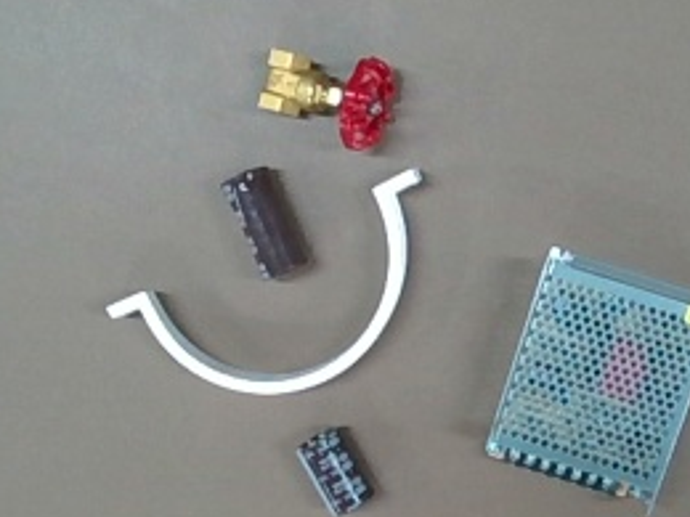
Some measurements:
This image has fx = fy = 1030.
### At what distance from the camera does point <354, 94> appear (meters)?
0.562 meters

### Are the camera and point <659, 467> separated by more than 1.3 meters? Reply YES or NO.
NO

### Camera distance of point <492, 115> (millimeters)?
597 millimeters

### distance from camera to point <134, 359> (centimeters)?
64.3 centimeters

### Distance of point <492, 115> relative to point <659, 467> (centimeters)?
22.4 centimeters

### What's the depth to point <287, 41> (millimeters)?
612 millimeters

